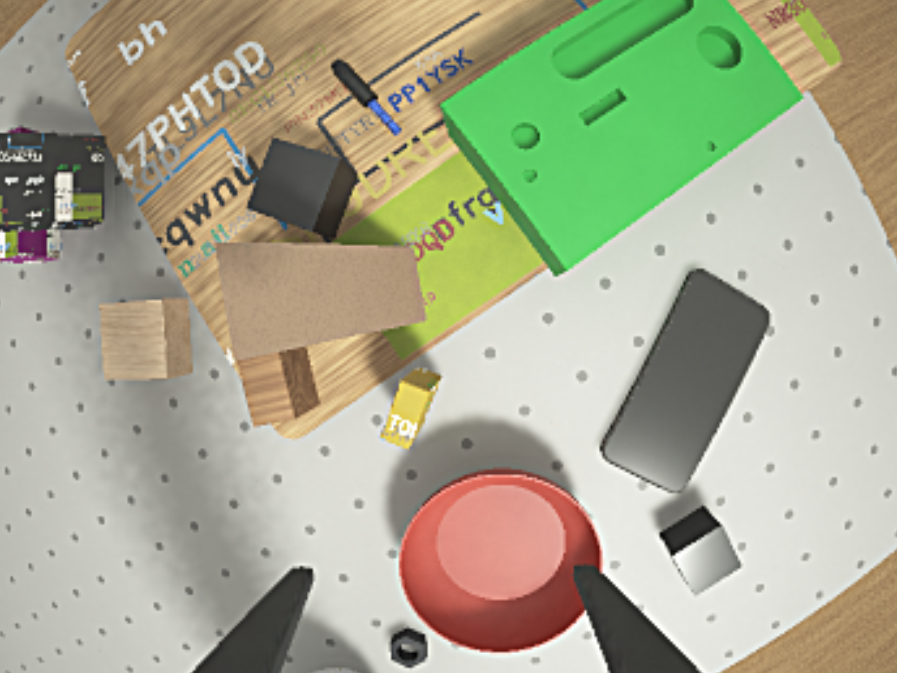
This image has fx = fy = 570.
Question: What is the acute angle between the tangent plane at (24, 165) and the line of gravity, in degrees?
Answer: 37 deg

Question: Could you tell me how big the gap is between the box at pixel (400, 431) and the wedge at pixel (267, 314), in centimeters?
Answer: 2.8 cm

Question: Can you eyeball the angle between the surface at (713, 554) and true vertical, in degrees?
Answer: 90 deg

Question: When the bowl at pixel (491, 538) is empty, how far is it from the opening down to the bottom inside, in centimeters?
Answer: 3.9 cm

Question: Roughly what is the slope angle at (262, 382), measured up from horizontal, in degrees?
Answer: 0 deg

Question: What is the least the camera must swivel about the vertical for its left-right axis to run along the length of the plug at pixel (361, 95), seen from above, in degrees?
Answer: 51 deg

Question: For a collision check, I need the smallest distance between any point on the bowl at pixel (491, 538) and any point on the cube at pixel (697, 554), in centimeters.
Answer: 4.8 cm

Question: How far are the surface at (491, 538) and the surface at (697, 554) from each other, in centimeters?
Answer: 13.7 cm

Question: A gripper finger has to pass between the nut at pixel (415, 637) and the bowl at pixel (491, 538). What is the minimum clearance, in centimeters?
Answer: 4.0 cm

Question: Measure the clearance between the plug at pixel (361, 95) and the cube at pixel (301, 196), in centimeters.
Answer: 3.4 cm

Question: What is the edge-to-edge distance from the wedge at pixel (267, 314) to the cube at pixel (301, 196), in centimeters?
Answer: 1.6 cm

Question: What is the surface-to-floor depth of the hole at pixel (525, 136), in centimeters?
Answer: 0.8 cm

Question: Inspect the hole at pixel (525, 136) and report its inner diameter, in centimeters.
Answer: 1.5 cm

